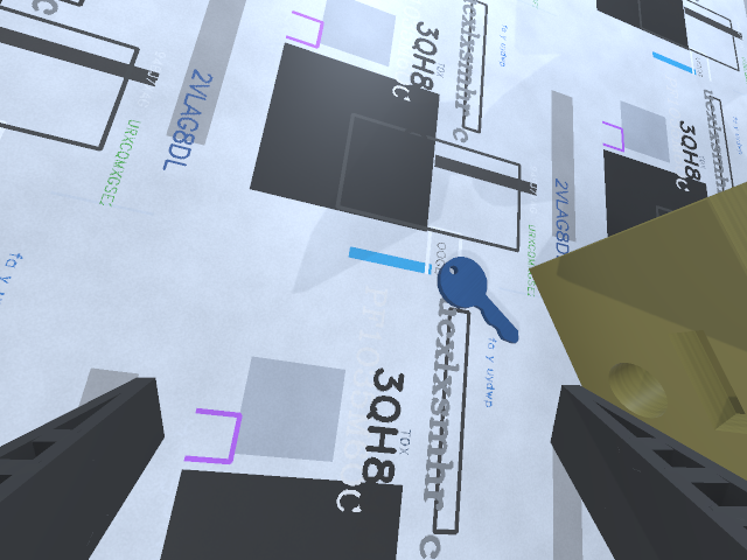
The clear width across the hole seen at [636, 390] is 2.3 centimetres.
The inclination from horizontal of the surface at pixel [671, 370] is 90 deg.
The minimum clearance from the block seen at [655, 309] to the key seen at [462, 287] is 2.1 centimetres.
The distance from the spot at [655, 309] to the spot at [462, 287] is 6.8 centimetres.
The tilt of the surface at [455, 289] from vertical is 90 deg.
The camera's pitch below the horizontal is 69 deg.
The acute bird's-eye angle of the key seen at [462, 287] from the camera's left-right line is 37 deg.
